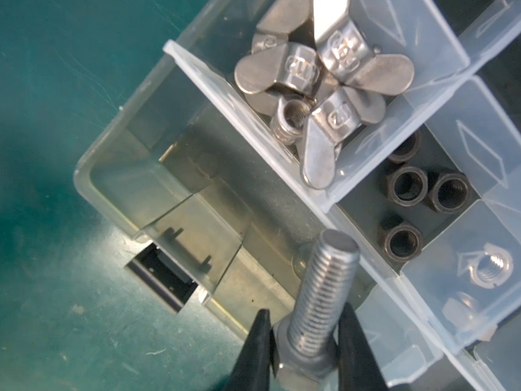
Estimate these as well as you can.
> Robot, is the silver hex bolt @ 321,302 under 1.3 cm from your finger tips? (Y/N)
N
